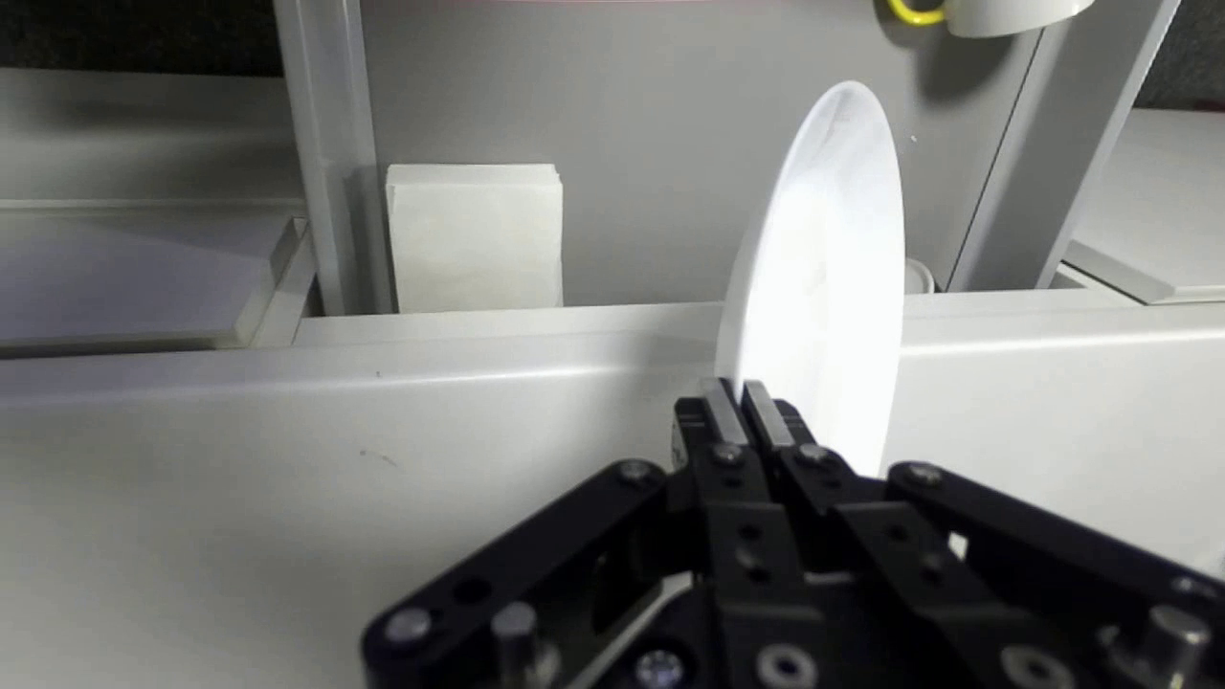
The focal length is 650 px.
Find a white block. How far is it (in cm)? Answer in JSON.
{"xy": [474, 213], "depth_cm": 41.6}
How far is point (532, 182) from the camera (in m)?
0.422
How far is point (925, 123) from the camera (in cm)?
50.4
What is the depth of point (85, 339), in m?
0.312
